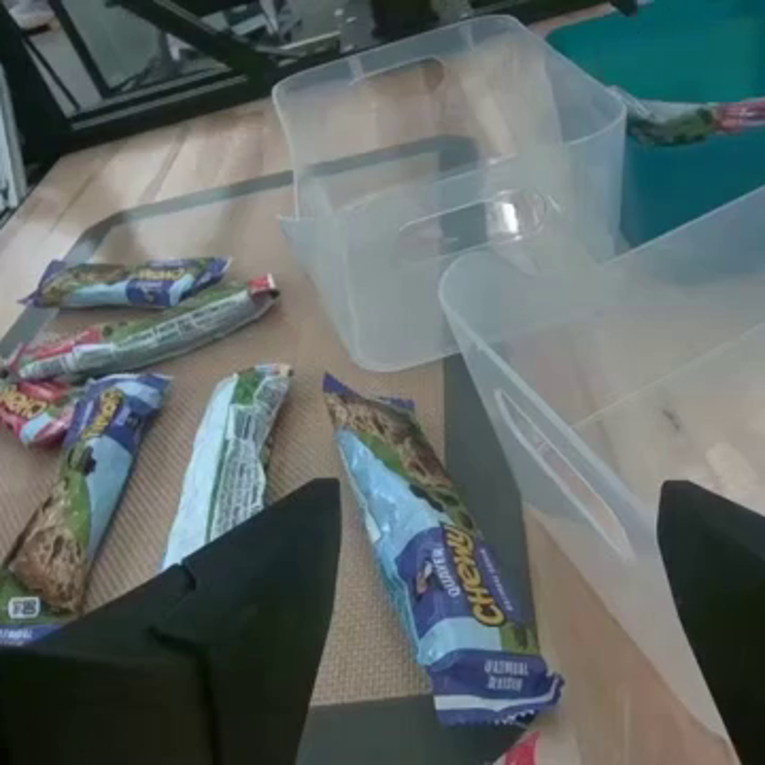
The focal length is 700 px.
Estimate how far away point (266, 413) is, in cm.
27.6
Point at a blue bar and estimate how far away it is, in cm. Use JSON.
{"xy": [432, 557], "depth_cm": 19.1}
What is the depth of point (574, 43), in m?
0.392
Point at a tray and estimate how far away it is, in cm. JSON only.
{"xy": [721, 52], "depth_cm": 40.3}
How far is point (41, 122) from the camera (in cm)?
65.1
